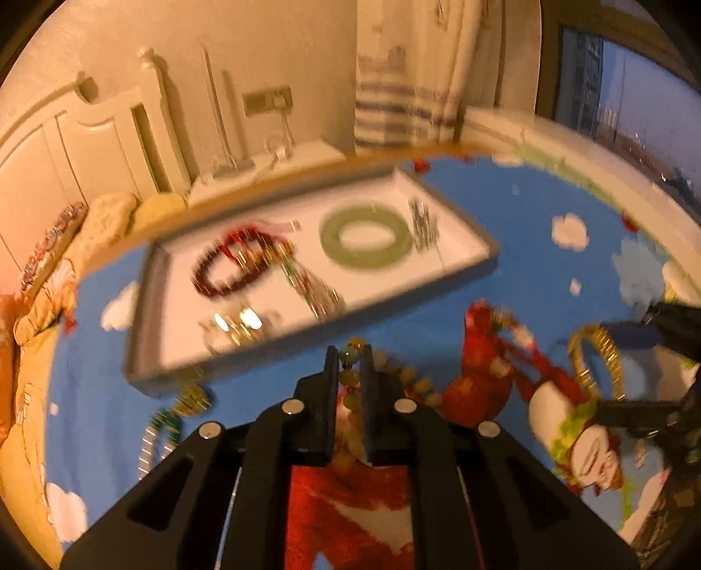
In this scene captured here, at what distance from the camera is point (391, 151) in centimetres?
42.1

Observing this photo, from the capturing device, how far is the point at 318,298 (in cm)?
19.0

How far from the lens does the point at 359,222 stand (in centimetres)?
26.0

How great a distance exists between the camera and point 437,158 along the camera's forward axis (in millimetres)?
381

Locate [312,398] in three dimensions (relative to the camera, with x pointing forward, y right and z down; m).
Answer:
(0.087, -0.013, 0.038)

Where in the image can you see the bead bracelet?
(351, 378)

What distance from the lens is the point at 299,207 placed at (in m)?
0.281

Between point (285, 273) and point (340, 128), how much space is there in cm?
97.1

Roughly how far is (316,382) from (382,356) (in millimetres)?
73

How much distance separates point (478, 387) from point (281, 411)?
12.7cm

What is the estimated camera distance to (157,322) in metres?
0.187

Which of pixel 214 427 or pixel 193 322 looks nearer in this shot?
pixel 214 427

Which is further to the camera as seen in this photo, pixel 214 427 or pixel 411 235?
pixel 411 235

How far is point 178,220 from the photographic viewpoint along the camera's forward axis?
0.315 m

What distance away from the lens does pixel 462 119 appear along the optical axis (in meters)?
0.524

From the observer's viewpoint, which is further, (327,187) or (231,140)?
(231,140)

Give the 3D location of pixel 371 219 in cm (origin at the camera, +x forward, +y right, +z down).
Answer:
(25.7, 2.2, -6.7)

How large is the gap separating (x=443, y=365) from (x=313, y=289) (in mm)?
105
